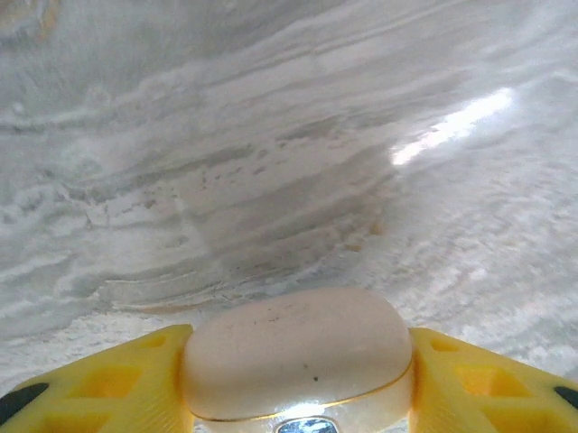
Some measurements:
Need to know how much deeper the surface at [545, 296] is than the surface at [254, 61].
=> 41 millimeters
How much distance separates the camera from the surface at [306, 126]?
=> 80 millimeters
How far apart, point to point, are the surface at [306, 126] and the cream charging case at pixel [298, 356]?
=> 49 millimeters
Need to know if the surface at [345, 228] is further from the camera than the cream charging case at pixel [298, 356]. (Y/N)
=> Y
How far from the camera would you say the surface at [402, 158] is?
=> 86 millimeters
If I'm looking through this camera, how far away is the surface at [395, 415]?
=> 73 millimeters
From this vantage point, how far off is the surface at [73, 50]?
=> 69 millimeters
